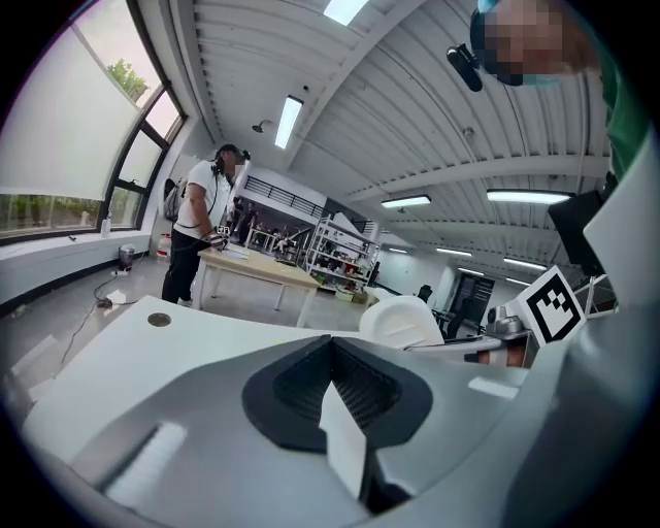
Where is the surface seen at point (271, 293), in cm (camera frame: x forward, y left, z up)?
(268.7, 101.2, -57.5)

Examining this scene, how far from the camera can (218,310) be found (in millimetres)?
1511

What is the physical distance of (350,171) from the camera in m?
3.034

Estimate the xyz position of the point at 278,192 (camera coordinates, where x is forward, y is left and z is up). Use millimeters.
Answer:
(4730, 1599, 2270)

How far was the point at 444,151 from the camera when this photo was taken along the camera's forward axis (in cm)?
151.0

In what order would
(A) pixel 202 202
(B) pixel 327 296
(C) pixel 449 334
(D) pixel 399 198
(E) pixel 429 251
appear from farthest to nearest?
(E) pixel 429 251
(B) pixel 327 296
(D) pixel 399 198
(C) pixel 449 334
(A) pixel 202 202

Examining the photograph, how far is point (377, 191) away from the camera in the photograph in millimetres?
3218

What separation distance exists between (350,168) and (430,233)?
315.6 centimetres

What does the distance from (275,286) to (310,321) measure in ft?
4.336

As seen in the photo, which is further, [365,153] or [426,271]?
[426,271]

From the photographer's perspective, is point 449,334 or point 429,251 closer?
point 449,334

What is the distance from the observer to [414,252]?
5021 mm

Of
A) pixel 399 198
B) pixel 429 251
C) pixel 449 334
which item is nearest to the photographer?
pixel 449 334

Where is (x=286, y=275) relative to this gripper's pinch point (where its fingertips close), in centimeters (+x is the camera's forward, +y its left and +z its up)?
(110.1, 34.0, -6.1)

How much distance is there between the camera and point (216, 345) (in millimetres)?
275

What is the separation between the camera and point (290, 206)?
195.42 inches

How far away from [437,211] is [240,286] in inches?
173.90

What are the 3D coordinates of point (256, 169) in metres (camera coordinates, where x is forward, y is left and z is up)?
(4.336, 2.304, 2.967)

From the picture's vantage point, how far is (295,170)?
3635 millimetres

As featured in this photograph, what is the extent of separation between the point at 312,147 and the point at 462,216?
3.461 metres

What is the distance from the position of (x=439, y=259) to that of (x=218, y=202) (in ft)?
19.538

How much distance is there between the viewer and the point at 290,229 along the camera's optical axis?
544.8cm

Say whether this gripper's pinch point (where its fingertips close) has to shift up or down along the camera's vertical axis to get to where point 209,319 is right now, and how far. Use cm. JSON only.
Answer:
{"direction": "down", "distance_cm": 10.2}

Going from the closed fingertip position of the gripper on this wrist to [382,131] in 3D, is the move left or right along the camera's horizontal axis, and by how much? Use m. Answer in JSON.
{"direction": "right", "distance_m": 0.726}

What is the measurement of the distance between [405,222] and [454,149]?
3.050 metres

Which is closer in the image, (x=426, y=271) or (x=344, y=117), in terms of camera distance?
(x=344, y=117)

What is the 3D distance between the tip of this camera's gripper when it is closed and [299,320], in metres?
1.367
